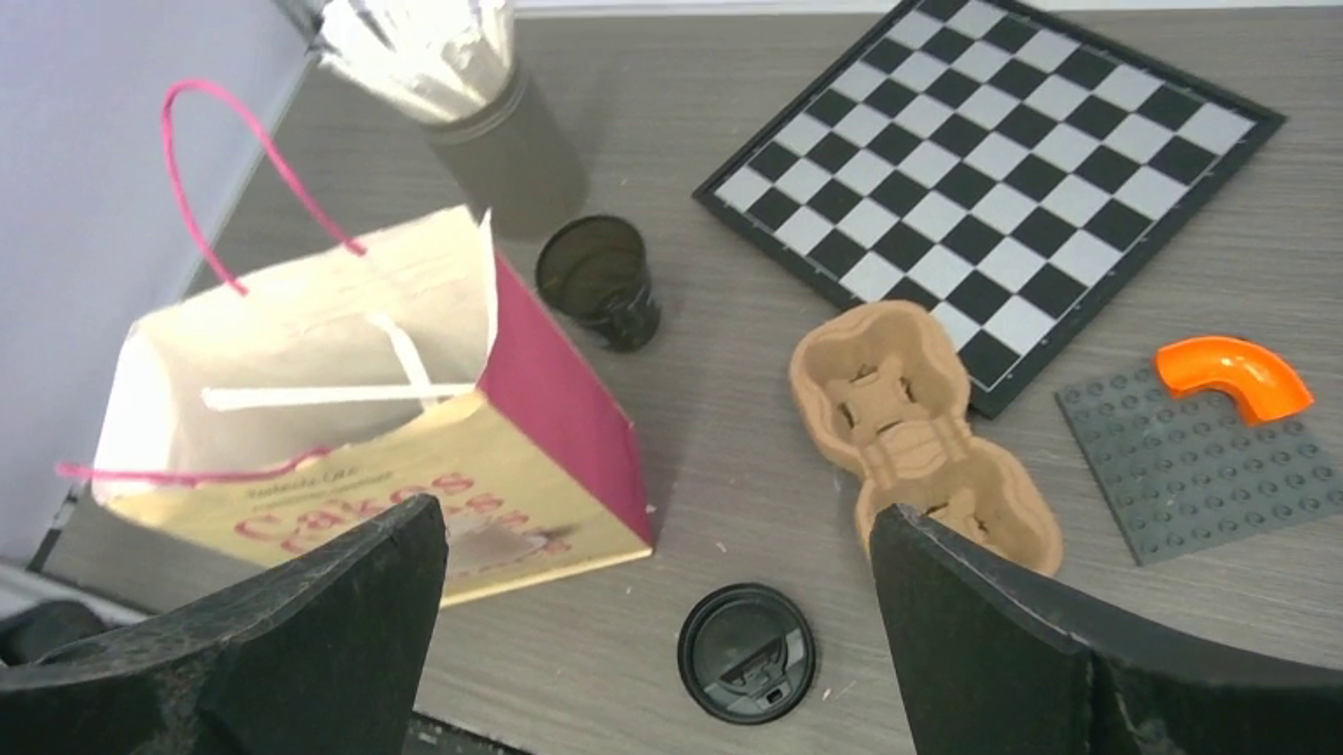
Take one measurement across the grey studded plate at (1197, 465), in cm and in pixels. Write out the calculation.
Physical size ~ 13.2 cm
Opposite edges: (1097, 483), (1302, 418)
Size in the image = sqrt((1302 - 1097)**2 + (483 - 418)**2) = 215 px
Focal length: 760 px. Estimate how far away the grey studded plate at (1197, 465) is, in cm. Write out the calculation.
Distance = focal length * physical size / size in the image = 760 * 13.2 / 215 = 46.7 cm
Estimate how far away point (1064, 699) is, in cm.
7.8
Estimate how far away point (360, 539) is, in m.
0.119
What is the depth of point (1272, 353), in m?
0.483
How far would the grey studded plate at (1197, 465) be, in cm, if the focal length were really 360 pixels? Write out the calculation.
Distance = focal length * physical size / size in the image = 360 * 13.2 / 215 = 22.1 cm
